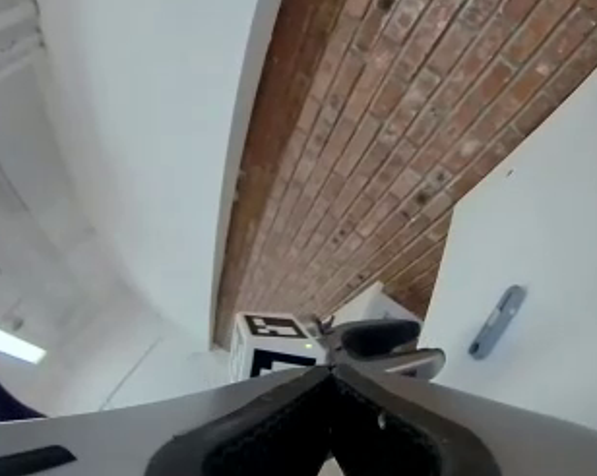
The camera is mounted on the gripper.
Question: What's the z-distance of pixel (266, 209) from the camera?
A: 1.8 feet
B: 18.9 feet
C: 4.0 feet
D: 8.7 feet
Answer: C

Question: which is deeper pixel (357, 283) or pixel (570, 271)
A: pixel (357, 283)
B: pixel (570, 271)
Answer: A

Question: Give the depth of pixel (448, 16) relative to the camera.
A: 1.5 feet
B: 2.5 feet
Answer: A

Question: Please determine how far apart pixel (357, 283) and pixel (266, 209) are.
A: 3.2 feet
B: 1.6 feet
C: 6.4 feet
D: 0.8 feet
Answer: B

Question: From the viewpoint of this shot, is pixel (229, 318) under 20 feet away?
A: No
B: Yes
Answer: B

